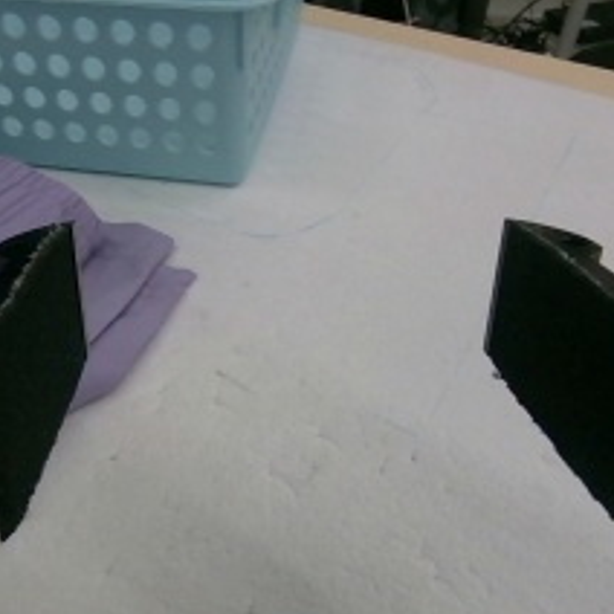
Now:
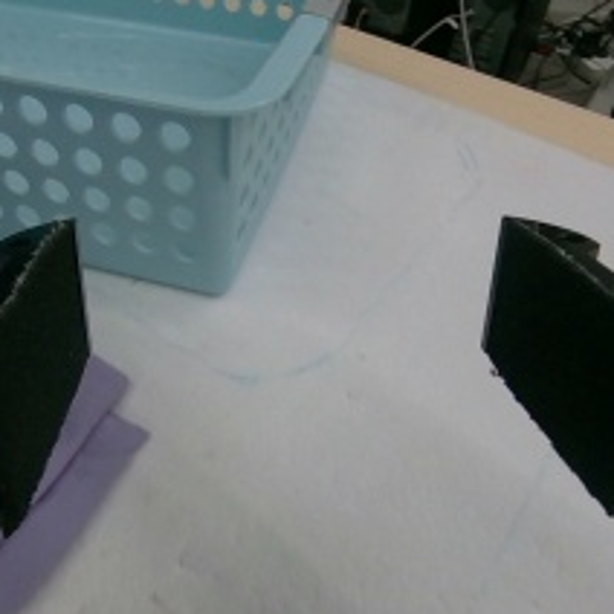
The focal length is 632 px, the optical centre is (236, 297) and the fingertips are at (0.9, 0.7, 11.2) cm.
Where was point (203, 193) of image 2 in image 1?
[222, 84]
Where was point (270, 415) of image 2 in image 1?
[290, 256]
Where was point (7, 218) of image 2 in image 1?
[56, 138]
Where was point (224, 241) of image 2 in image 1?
[239, 133]
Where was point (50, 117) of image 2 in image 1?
[100, 34]
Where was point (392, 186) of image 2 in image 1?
[365, 104]
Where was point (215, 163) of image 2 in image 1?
[232, 55]
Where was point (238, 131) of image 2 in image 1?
[249, 26]
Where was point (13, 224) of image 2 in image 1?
[60, 144]
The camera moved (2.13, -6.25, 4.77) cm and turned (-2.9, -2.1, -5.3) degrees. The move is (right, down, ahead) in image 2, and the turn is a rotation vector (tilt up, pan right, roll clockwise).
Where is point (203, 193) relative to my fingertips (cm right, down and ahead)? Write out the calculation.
Match in image 1: (222, 84)
Lens distortion: small
Without the rotation = (222, 84) rotated by (2.9, 2.1, 5.3) degrees = (267, 48)
Parallax in y = 48 − 193 = -145 px
Pixels from centre = 48 − 297 = -249 px
Depth = (focal length × move down − pixels from centre × move ahead) ÷ parallax = (632 × (-6.25) − (-249) × 4.77) ÷ (-145) = (-3950 − (-1187.73)) ÷ (-145) = -2762.27 ÷ (-145) = 19.1 cm
Right of the camera = (x − centre x) × depth ÷ focal length = (203 − 236) × 19.1 ÷ 632 = -1.0 cm
Down from the camera = (y − centre y) × depth ÷ focal length = (193 − 297) × 19.1 ÷ 632 = -3.1 cm
From the fingertips = (right, down, depth) − fingertips = (-1.0, -3.1, 19.1) − (0.9, 0.7, 11.2) = (-1.9, -3.8, 7.9) cm
Would closing now pinch that exact spot? no
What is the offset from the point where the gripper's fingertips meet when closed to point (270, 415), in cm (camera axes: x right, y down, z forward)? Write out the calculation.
Match in image 1: (290, 256)
Lens distortion: small
Without the rotation = (290, 256) rotated by (2.9, 2.1, 5.3) degrees = (319, 230)
Parallax in y = 230 − 415 = -185 px
Pixels from centre = 230 − 297 = -67 px
Depth = (focal length × move down − pixels from centre × move ahead) ÷ parallax = (632 × (-6.25) − (-67) × 4.77) ÷ (-185) = (-3950 − (-319.59)) ÷ (-185) = -3630.41 ÷ (-185) = 19.6 cm
Right of the camera = (x − centre x) × depth ÷ focal length = (270 − 236) × 19.6 ÷ 632 = 1.1 cm
Down from the camera = (y − centre y) × depth ÷ focal length = (415 − 297) × 19.6 ÷ 632 = 3.7 cm
From the fingertips = (right, down, depth) − fingertips = (1.1, 3.7, 19.6) − (0.9, 0.7, 11.2) = (0.2, 3.0, 8.4) cm
Would closing now pinch that exact spot? no
